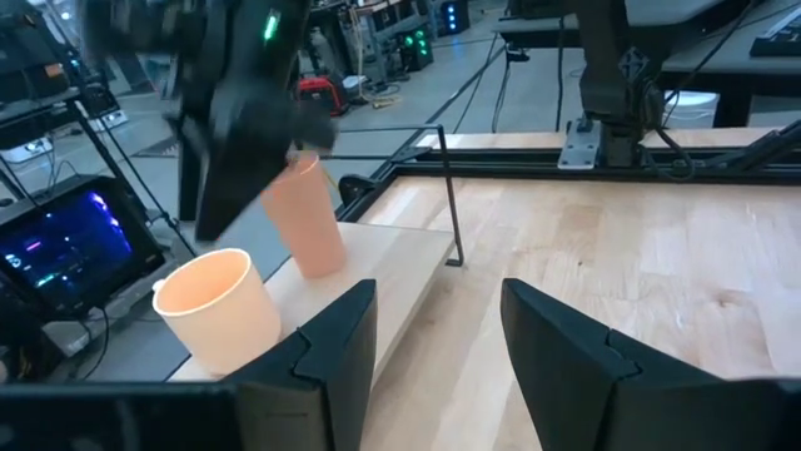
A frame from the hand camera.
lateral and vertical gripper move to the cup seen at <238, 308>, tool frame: 14.7 centimeters to the left, then 11.9 centimeters down.
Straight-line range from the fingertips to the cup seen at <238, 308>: 27.0 centimeters.
